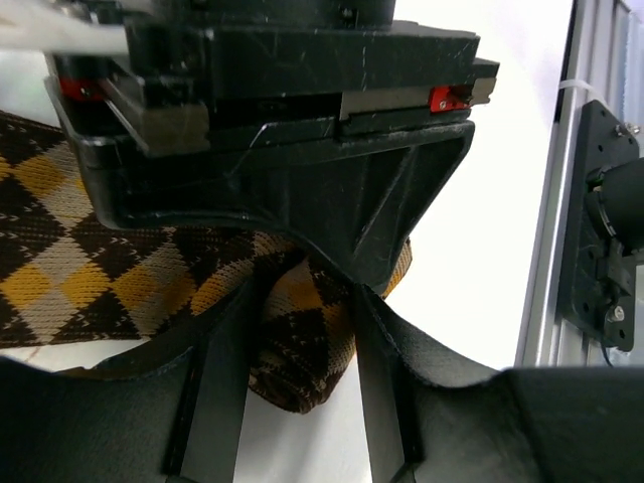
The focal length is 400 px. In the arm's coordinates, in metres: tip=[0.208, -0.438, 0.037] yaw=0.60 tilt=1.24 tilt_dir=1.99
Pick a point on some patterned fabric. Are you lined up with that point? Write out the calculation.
Patterned fabric: pixel (82, 281)
Where the gripper would land if lowered vertically: (304, 290)
Offset right in the image ≈ -0.074 m
Offset up in the image ≈ -0.002 m
Image right, in the arm's axes = (cos(yaw), sin(yaw)) = (cos(0.60), sin(0.60)) = (0.825, 0.565)
Image up, in the arm's axes = (-sin(yaw), cos(yaw)) = (-0.565, 0.825)
Move = offset right * image right + offset up * image up = -0.074 * (0.825, 0.565) + (-0.002) * (-0.565, 0.825) = (-0.060, -0.043) m
Target = tip + move = (0.208, -0.438) + (-0.060, -0.043) = (0.148, -0.481) m
Distance to move = sqrt((-0.060)^2 + (-0.043)^2) = 0.074 m
Lined up (within 0.02 m)? 0.074 >= 0.02, so no
